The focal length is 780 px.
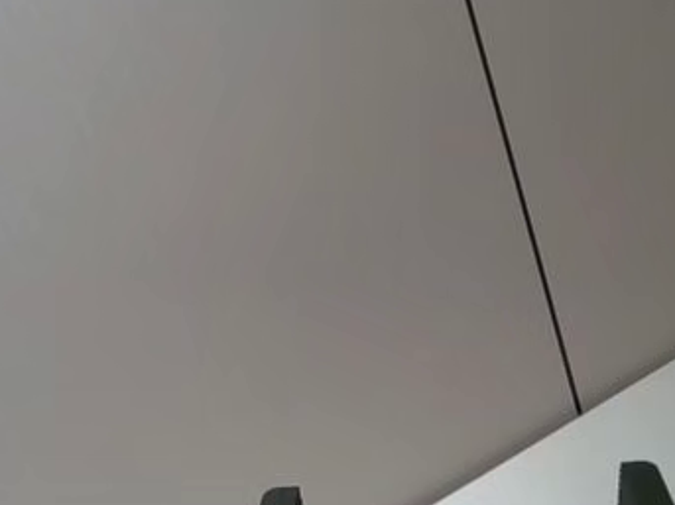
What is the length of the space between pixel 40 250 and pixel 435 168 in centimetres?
24.5

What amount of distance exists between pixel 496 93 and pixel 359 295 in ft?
0.553

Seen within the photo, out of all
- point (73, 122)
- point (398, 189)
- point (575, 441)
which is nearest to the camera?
point (73, 122)

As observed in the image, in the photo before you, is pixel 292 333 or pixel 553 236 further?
pixel 553 236

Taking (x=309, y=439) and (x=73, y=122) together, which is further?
(x=309, y=439)

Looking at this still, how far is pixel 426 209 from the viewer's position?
1.707ft

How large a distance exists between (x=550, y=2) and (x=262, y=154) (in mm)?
230

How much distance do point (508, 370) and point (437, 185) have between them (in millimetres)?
151

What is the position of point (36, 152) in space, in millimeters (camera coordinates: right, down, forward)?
(-158, -54, 433)

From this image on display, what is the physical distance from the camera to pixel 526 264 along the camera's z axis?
0.556 m

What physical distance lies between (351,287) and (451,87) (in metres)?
0.149

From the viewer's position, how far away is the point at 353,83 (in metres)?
0.489

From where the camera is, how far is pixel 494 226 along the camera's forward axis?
0.541 m

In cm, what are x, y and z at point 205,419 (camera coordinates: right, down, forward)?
(-7.9, 10.2, 48.9)

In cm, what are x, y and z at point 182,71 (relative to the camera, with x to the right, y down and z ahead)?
(-8.7, -10.3, 45.3)

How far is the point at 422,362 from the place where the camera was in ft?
1.763

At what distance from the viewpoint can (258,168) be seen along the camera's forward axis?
18.77 inches

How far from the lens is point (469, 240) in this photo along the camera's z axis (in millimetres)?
536

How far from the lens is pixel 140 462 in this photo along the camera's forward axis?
478 mm

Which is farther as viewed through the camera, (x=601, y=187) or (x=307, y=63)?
(x=601, y=187)

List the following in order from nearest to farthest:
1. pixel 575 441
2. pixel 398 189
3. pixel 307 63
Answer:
pixel 307 63
pixel 398 189
pixel 575 441

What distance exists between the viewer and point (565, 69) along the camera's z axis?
0.540 metres

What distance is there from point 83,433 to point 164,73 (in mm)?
210
